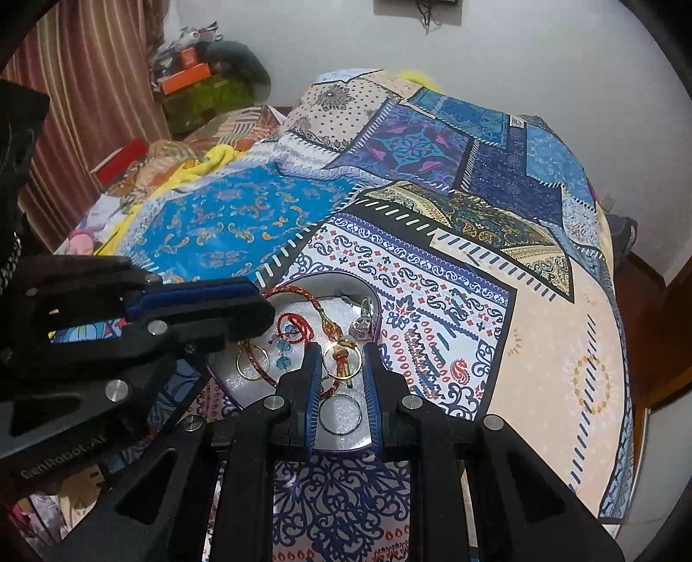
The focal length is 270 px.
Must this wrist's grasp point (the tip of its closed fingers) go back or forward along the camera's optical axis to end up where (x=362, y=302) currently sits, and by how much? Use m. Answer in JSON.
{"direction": "forward", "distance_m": 0.020}

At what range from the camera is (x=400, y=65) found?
93.8 cm

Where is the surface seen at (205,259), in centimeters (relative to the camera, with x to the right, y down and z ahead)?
(-11.7, -2.3, 21.6)

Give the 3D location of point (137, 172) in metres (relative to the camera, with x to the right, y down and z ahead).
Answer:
(-0.690, -0.394, 0.672)

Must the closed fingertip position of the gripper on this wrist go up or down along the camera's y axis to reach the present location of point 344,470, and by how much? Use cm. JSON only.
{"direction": "down", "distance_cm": 6.2}

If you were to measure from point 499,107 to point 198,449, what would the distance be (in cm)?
144.6

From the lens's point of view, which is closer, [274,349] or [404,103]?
[274,349]

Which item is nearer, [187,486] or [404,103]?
[187,486]

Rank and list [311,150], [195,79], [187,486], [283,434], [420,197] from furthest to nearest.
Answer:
[195,79] > [311,150] > [420,197] > [283,434] > [187,486]

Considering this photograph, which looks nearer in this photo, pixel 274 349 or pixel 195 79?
pixel 274 349

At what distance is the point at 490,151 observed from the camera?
439mm

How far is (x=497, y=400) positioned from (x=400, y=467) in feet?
0.251

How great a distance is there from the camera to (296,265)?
199 millimetres

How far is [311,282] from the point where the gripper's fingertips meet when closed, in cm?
4.9

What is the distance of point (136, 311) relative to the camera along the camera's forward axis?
7.8 centimetres

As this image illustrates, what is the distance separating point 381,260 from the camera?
0.200 m

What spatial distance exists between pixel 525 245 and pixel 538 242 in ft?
0.115

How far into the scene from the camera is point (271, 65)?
1.166 meters

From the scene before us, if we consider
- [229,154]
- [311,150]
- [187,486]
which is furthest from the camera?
[229,154]

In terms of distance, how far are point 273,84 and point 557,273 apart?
174.9 centimetres

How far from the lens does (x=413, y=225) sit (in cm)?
22.2

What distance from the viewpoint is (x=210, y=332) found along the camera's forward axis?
0.274ft

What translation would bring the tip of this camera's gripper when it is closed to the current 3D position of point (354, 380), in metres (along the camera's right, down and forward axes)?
(0.007, 0.012, 0.001)

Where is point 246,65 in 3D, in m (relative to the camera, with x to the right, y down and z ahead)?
(-0.520, -1.273, 1.079)

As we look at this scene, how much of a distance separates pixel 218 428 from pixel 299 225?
20.4 centimetres

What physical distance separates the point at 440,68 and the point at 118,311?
1.410m

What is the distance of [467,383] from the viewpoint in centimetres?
14.8
